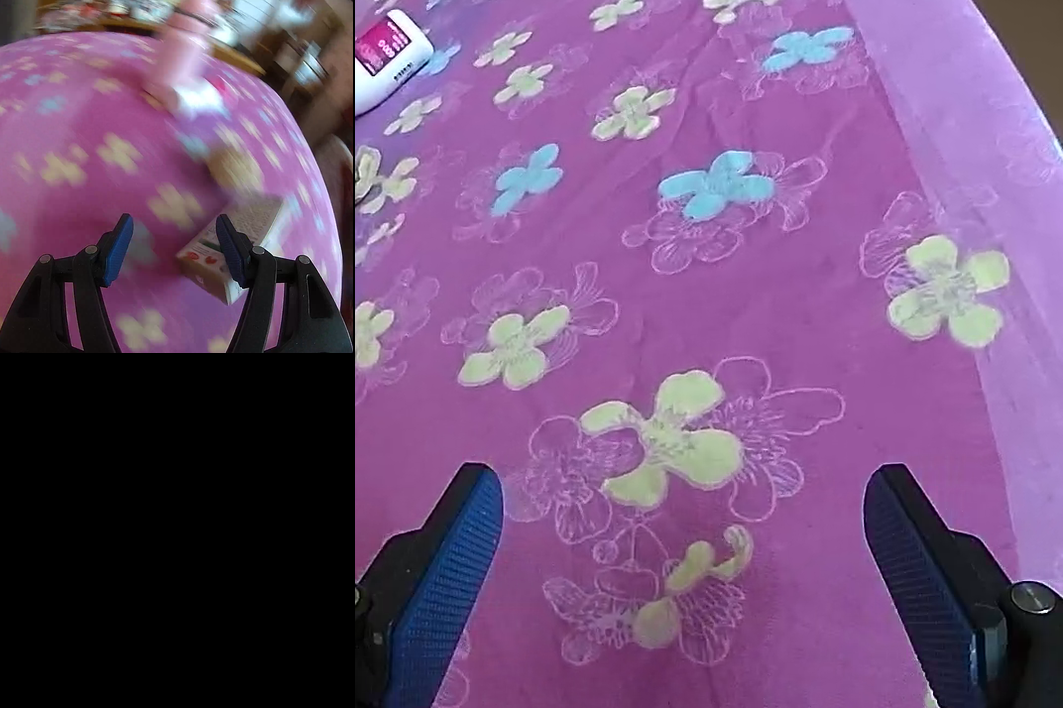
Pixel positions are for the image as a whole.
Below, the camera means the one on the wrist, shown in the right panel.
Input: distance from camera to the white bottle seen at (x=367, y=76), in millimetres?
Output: The depth is 341 millimetres.
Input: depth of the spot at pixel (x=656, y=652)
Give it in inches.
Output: It's about 5.7 inches away.
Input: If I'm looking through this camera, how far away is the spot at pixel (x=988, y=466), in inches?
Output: I'd say 5.7 inches.
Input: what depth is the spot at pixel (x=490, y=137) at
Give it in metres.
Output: The depth is 0.291 metres.
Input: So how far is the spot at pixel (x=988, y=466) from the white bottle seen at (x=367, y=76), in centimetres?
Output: About 42.4 centimetres, straight-line.
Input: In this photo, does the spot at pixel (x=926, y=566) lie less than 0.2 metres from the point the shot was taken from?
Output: yes
